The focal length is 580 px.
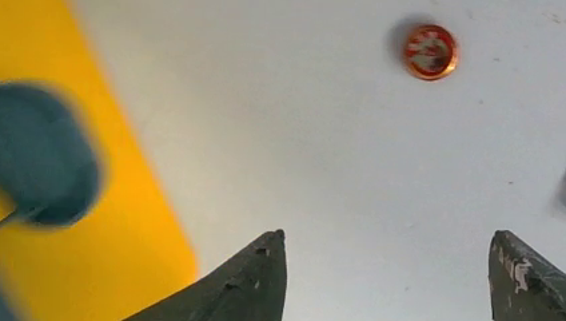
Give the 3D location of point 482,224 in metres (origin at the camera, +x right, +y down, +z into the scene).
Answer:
(0.104, 0.033, 0.286)

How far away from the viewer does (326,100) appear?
11.15 inches

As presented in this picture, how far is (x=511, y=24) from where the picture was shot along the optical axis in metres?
0.254

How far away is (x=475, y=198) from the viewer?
0.283 metres

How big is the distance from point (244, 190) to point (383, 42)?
105 mm

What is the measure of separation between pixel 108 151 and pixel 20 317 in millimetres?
93

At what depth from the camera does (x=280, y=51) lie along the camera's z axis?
0.919 feet

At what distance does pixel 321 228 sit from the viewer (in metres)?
0.305

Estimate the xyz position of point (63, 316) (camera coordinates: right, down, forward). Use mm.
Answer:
(-72, 52, 207)

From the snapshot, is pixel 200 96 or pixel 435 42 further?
pixel 200 96

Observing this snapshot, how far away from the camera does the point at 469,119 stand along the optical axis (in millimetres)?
271

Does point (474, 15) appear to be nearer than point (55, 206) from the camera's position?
No

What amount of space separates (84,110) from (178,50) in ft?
0.176

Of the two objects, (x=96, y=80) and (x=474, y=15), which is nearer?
(x=474, y=15)

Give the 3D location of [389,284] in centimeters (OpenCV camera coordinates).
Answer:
(5.8, 6.7, 30.7)

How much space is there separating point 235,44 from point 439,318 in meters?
0.181

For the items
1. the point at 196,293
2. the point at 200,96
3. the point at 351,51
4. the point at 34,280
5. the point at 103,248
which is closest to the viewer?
the point at 196,293

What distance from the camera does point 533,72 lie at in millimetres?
258

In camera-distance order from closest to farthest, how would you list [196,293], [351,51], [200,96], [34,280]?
[196,293] < [34,280] < [351,51] < [200,96]

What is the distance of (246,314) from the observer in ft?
0.361

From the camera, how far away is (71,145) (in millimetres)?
201

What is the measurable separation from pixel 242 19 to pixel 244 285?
0.632 feet

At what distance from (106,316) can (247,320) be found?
5.30 inches
